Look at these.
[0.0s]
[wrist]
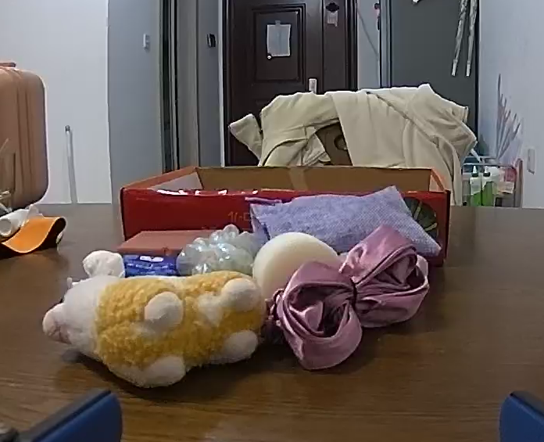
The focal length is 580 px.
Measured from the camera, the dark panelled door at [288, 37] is 5.01 m away.
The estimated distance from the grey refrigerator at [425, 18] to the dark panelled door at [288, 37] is 2.09 m.
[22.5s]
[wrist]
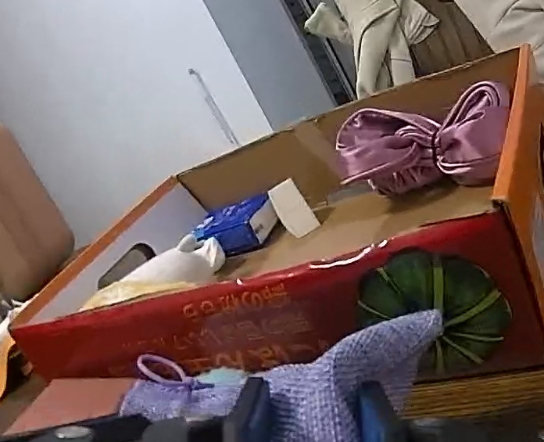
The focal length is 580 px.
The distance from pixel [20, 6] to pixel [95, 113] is 0.85 m.
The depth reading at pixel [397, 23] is 1.00 m.
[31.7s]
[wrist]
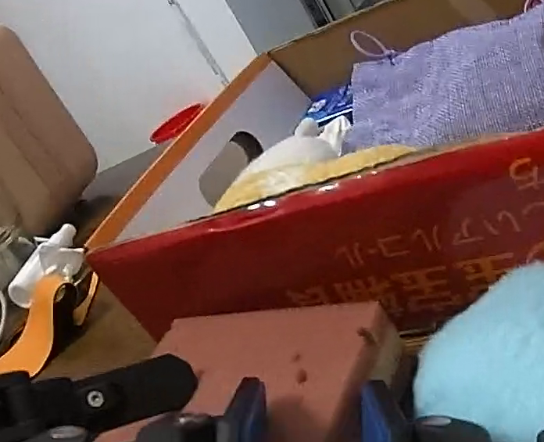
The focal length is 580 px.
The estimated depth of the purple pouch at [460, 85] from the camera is 0.27 m.
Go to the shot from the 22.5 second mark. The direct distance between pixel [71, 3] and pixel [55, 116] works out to 0.77 m.
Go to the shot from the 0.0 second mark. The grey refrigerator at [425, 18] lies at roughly 3.10 m from the camera.
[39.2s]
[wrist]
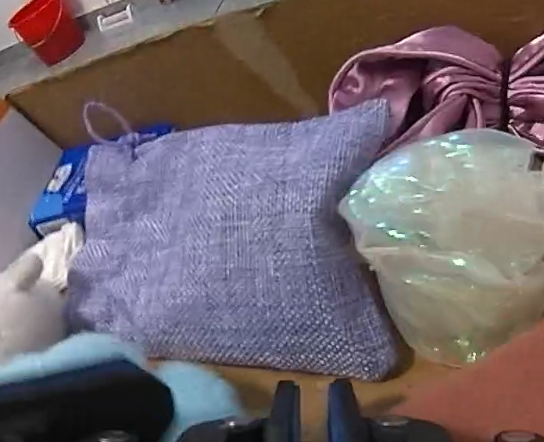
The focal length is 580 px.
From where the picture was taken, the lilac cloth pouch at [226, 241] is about 0.19 m away.
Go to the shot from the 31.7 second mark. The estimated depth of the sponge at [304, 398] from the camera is 0.16 m.
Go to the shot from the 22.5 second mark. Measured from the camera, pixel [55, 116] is 3.48 m away.
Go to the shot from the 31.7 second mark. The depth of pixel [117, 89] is 3.14 m.
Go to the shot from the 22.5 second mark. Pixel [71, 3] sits 3.01 m from the camera.
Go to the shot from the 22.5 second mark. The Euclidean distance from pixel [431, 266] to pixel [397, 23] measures 0.90 m.
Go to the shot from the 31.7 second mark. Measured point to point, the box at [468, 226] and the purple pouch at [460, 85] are 0.13 m apart.
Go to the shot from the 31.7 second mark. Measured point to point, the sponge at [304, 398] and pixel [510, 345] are 0.06 m apart.
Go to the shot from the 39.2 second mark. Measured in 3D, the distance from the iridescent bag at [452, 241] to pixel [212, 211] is 0.09 m.
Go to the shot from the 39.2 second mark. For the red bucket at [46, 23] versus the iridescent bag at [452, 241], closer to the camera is the iridescent bag.
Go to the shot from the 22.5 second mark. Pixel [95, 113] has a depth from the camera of 3.34 m.
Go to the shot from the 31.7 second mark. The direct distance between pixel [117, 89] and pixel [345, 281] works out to 3.17 m.
